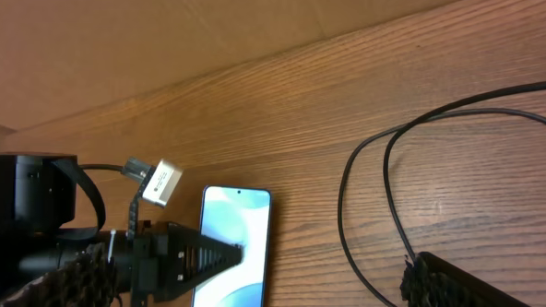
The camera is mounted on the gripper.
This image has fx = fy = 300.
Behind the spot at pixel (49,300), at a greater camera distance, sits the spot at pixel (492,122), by 24.4 cm.
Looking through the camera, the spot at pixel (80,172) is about 25.4 cm away.
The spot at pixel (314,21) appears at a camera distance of 40.2 cm.
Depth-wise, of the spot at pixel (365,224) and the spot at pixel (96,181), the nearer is the spot at pixel (365,224).
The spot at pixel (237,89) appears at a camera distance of 47.1 cm.
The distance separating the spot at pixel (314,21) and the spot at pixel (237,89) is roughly 15.2 cm.
